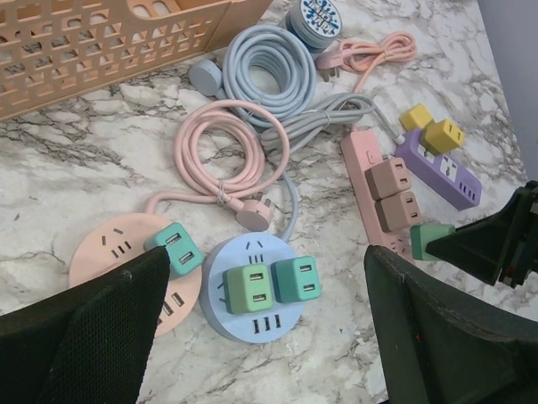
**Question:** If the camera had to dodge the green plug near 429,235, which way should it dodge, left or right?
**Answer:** left

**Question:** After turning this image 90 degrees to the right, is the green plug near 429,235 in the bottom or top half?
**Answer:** bottom

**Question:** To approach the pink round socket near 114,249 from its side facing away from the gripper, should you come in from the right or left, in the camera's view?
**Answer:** left

